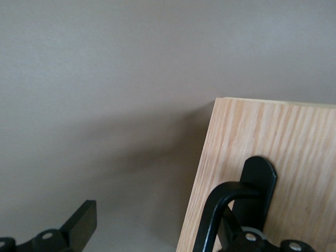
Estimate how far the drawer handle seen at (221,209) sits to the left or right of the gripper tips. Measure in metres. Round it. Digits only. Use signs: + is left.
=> -0.05
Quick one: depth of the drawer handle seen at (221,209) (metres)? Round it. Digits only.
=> 0.13
